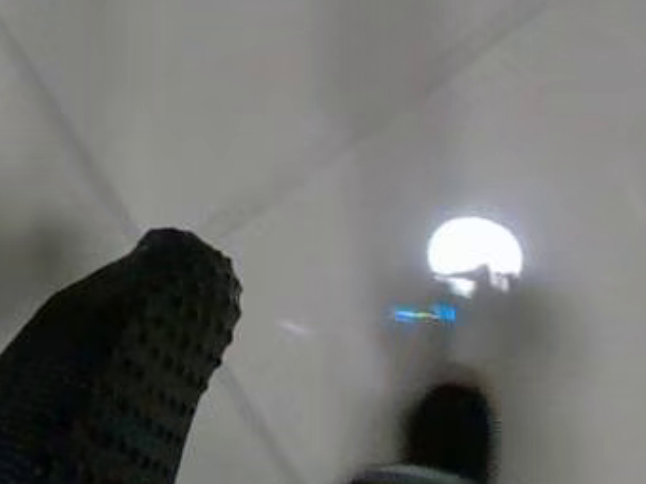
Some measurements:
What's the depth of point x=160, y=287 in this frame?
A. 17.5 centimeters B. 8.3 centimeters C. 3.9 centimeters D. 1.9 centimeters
B.
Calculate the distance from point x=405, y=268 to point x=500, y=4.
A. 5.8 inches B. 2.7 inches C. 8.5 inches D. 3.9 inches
C.
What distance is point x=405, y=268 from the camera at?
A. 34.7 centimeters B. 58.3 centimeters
B.
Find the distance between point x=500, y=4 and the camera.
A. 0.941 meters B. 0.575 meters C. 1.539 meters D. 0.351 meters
B.
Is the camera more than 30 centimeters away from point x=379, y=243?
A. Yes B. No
A.
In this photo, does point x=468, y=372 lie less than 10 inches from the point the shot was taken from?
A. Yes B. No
B.
